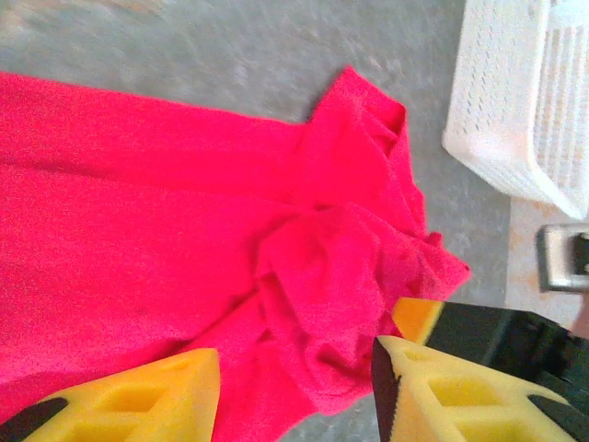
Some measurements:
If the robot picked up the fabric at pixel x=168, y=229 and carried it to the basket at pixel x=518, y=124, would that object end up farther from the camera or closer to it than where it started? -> farther
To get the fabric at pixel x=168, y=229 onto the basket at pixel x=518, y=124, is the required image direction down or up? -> up
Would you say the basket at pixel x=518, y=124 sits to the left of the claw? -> no
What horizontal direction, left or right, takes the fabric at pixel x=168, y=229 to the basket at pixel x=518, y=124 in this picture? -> right
